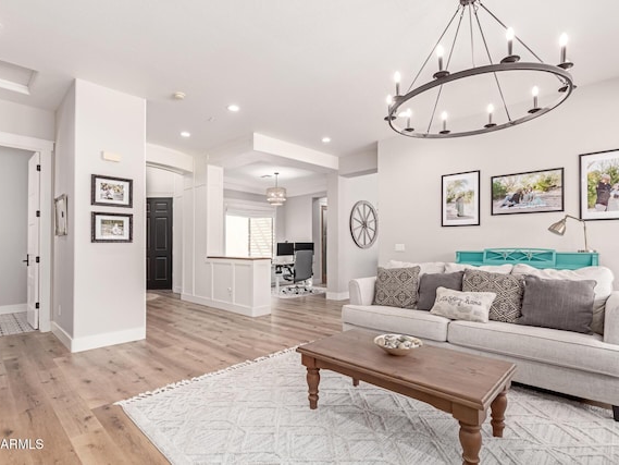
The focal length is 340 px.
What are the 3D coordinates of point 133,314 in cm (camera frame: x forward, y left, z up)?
(390, 202, -94)

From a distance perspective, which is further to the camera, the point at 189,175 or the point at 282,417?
the point at 189,175

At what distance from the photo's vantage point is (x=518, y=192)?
411 cm

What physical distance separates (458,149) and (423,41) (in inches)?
84.6

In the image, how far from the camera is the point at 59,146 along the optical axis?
13.6ft

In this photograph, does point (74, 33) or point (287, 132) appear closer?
point (74, 33)

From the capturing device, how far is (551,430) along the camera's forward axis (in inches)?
78.8

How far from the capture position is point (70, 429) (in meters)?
2.04

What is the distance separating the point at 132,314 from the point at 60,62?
8.65 feet

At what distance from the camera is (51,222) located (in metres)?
4.36

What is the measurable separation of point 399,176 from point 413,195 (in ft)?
1.28

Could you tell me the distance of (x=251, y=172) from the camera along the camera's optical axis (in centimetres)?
813

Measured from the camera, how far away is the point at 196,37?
2816 millimetres

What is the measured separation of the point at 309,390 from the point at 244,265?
3256 mm

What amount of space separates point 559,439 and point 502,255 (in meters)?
2.52

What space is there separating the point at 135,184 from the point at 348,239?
162 inches

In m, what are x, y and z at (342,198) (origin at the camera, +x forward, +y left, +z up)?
(6.78, -0.66, 0.68)

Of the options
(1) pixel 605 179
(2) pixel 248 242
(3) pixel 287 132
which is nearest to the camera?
(1) pixel 605 179

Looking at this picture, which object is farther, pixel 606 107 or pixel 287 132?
pixel 287 132

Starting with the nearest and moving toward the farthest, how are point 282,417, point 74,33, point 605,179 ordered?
1. point 282,417
2. point 74,33
3. point 605,179

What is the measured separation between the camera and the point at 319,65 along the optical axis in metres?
3.27

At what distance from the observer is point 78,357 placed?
3.31 m

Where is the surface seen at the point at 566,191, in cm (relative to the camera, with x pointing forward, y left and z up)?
(376, -290, 47)
